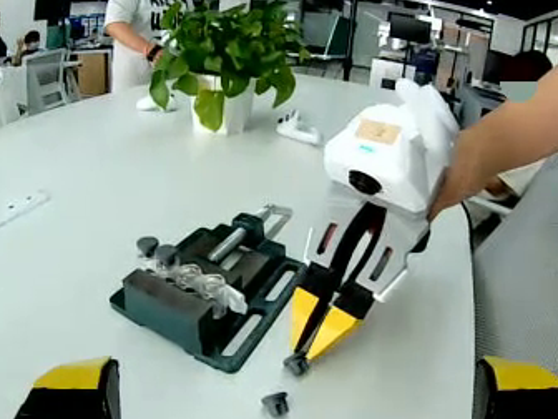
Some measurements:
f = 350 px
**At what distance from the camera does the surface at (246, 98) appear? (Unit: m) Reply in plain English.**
The range from the camera to the surface at (246, 98) is 0.74 m.

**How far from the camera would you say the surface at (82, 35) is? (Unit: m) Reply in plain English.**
The distance from the camera to the surface at (82, 35) is 4.99 m.

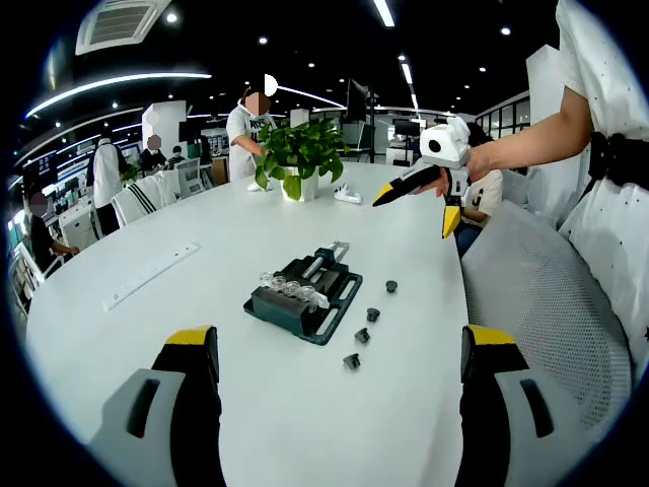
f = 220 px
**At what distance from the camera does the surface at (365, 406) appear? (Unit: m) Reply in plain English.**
The range from the camera to the surface at (365, 406) is 0.16 m.

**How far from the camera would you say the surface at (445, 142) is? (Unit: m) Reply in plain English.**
The distance from the camera to the surface at (445, 142) is 0.27 m.

